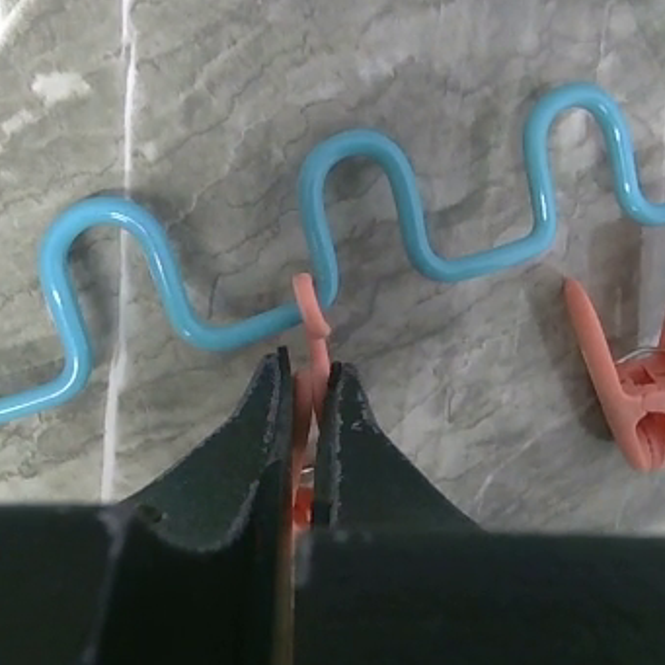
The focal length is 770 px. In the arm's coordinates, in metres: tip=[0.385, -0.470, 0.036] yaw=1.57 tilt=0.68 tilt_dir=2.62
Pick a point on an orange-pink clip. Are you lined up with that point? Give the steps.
Orange-pink clip: pixel (646, 389)
Going straight down, the gripper lands at: (295, 347)
Gap right in the image ≈ 0.089 m
Gap up in the image ≈ -0.019 m
Image right, in the arm's axes = (cos(yaw), sin(yaw)) = (cos(1.57), sin(1.57)) = (0.001, 1.000)
Image up, in the arm's axes = (-sin(yaw), cos(yaw)) = (-1.000, 0.001)
Move = gap right × image right + gap up × image up = 0.089 × (0.001, 1.000) + (-0.019) × (-1.000, 0.001) = (0.019, 0.089) m
Goal = tip + move = (0.385, -0.470) + (0.019, 0.089) = (0.404, -0.381) m
Length of the move = √(0.019² + 0.089²) = 0.091 m
Lined up (within 0.02 m)? 0.091 ≥ 0.02, so no
